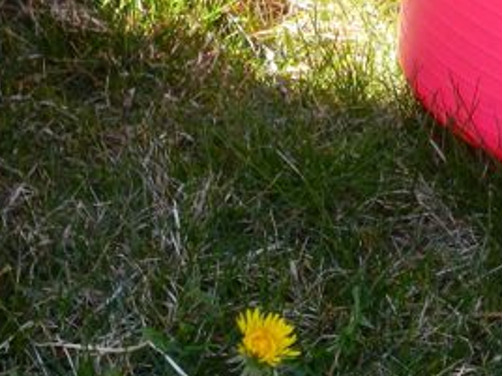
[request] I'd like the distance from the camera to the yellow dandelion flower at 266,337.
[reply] 902 mm.
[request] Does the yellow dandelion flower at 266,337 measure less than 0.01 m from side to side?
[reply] No.
